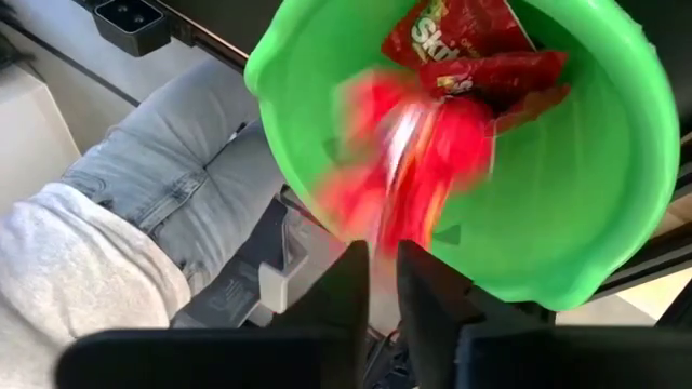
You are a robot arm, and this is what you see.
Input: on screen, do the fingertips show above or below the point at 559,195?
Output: In the shot, the fingertips are below the point at 559,195.
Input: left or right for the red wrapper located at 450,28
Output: From what I can see, right.
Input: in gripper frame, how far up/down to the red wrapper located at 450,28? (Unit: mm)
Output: Shift 74 mm up.
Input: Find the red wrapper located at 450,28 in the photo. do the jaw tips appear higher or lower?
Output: In the photo, the jaw tips appear lower than the red wrapper located at 450,28.
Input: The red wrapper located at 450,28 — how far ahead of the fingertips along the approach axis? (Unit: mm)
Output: 113 mm.
